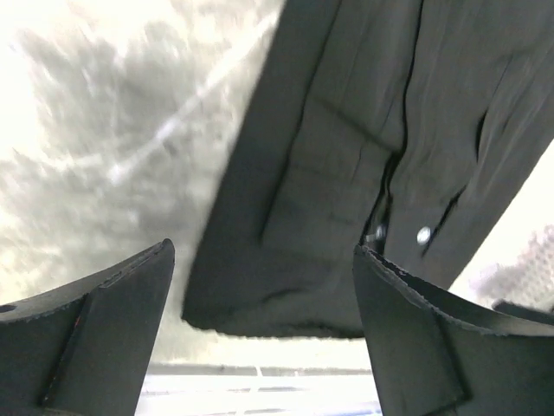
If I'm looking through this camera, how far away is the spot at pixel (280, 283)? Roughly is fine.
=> 0.23 metres.
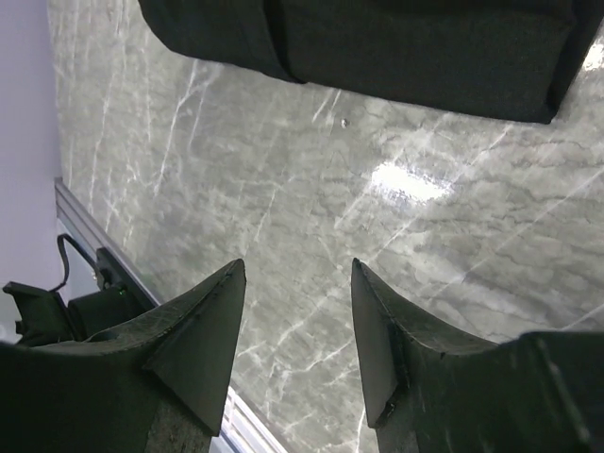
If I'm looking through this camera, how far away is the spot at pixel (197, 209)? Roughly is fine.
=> 0.32 metres.
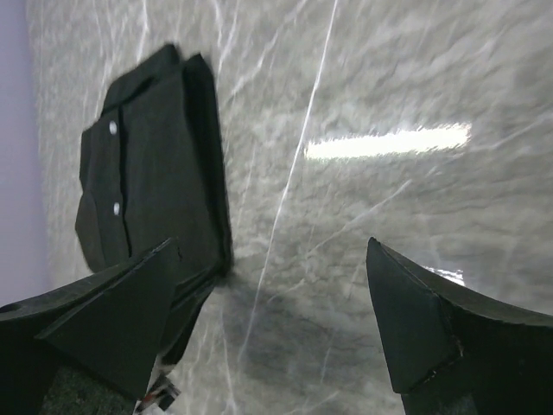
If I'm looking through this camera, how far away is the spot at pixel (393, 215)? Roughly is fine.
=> 0.20 metres.
